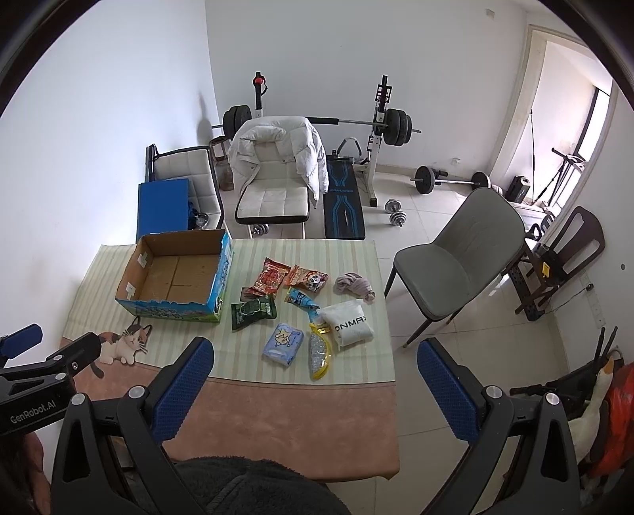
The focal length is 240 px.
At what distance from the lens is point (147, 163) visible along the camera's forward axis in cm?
100.6

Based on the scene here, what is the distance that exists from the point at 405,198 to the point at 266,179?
50.49 inches

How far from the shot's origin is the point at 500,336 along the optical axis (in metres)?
1.256

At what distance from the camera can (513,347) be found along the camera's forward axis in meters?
1.195

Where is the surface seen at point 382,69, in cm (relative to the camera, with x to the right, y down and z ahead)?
(53.5, -162.4, 143.9)

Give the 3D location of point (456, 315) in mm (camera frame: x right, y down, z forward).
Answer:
(899, 304, 1363)

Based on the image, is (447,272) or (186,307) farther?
(447,272)

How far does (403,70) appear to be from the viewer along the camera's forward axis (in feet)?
4.656

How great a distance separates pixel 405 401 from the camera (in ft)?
3.499

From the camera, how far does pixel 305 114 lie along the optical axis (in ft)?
6.005

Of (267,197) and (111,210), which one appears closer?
(111,210)

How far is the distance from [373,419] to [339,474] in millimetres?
155

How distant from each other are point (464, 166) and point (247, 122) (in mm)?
2250

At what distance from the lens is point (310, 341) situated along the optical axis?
0.575 meters

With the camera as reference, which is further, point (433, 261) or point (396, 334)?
point (396, 334)

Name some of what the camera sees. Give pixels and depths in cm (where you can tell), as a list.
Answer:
- crumpled lilac cloth (355, 287): 65.6 cm
- light blue tissue pack (283, 343): 56.5 cm
- yellow mesh pack (320, 353)
- white pouch (349, 327): 56.7 cm
- green bag (254, 313): 59.4 cm
- grey chair (456, 257): 109.4 cm

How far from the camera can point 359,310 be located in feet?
1.948

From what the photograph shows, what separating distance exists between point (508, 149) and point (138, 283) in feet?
10.353
